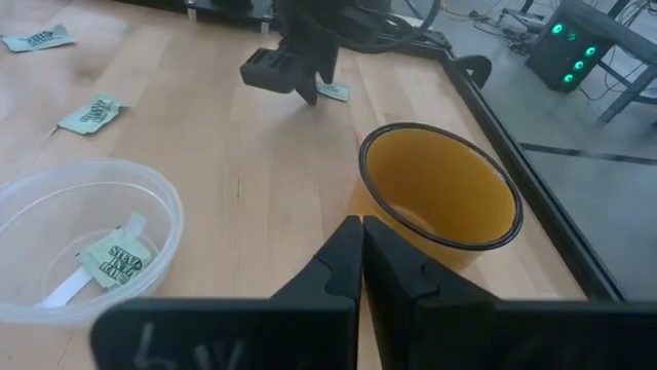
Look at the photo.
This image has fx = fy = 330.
<question>Which of the orange cup at pixel x=440, y=195 or the sachet at pixel x=116, y=258 would a right-to-left scan of the image pass over first?</question>
<answer>The orange cup</answer>
<question>If you're looking at the orange cup at pixel x=440, y=195 in the image and want to look at the sachet at pixel x=116, y=258 next, which way do you shift your gaze, right or left?</question>
<answer>Left</answer>
<question>If I push the wide bin at pixel x=87, y=236 from its right side, will it move toward the centre or away from the centre of the photo?</question>
<answer>Away from the centre</answer>
<question>If the image is covered over from the top downward, is the sachet at pixel x=116, y=258 hidden before the orange cup at pixel x=440, y=195?</question>
<answer>No</answer>
